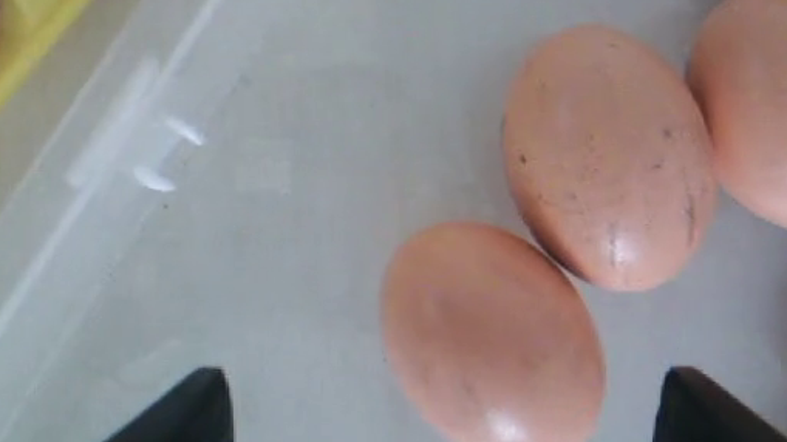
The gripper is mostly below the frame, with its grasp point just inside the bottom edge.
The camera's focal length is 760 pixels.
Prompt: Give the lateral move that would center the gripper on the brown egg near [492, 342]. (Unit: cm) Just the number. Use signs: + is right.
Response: 0.8

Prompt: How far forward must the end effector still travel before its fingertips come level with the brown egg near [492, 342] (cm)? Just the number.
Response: 2.8

